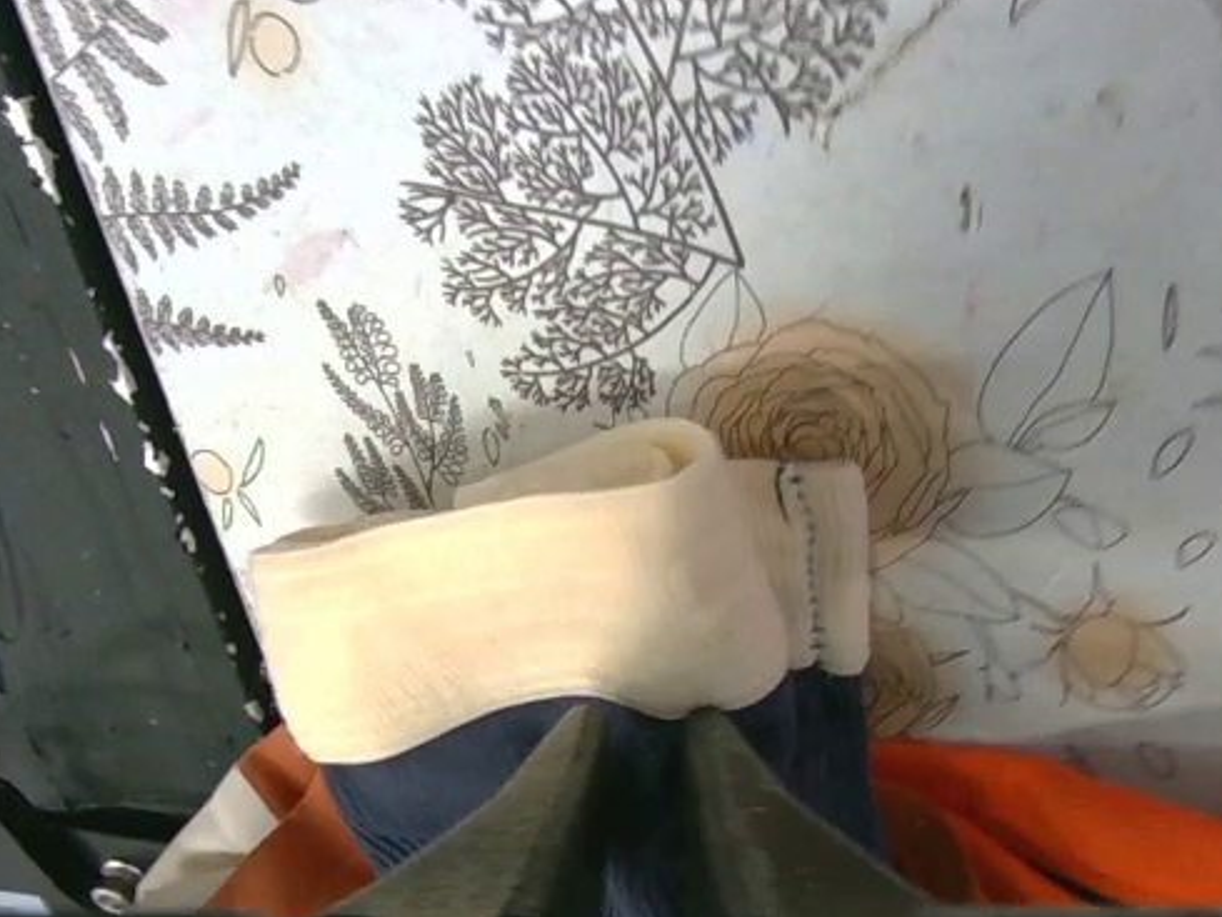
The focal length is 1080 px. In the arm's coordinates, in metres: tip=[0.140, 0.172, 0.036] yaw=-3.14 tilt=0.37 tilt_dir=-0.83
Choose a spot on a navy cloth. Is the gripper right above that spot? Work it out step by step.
Navy cloth: at (423, 788)
Spot straight below the gripper: (644, 732)
Offset right in the picture ≈ -0.032 m
Offset up in the picture ≈ -0.013 m
Picture right, in the arm's axes = (cos(yaw), sin(yaw)) = (cos(-3.14), sin(-3.14)) = (-1.000, -0.002)
Picture up, in the arm's axes = (-sin(yaw), cos(yaw)) = (0.002, -1.000)
Move = offset right · picture right + offset up · picture up = -0.032 · (-1.000, -0.002) + (-0.013) · (0.002, -1.000) = (0.032, 0.013) m
New position = tip + move = (0.140, 0.172) + (0.032, 0.013) = (0.172, 0.185) m
Distance to move = √(0.032² + 0.013²) = 0.035 m
Lined up (within 0.02 m)? 0.035 ≥ 0.02, so no
